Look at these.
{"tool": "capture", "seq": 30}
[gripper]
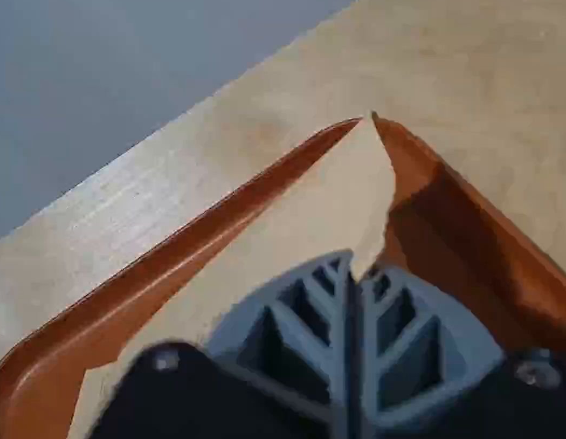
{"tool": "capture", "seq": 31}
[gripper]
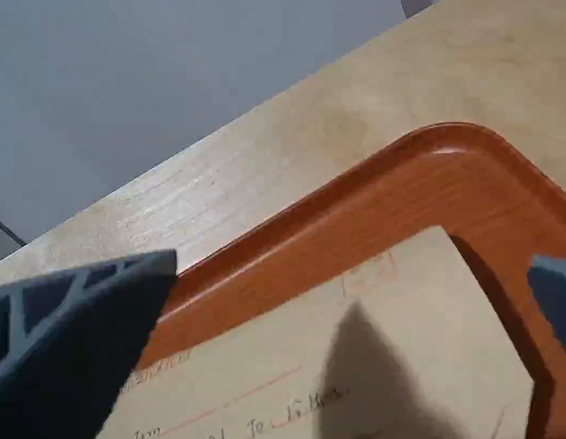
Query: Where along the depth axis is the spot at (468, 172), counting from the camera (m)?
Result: 0.228
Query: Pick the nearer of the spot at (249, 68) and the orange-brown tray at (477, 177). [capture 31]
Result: orange-brown tray at (477, 177)
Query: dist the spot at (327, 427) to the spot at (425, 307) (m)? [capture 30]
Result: 0.029
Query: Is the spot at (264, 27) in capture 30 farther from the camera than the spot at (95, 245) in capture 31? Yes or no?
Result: Yes
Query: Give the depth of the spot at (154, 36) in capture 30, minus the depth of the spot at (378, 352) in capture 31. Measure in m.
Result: 1.023
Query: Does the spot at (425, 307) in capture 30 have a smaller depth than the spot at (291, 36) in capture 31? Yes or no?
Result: Yes
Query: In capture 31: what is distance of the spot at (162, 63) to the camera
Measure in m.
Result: 1.400
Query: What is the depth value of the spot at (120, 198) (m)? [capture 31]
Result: 0.345
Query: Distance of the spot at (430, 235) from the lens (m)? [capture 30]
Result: 0.205
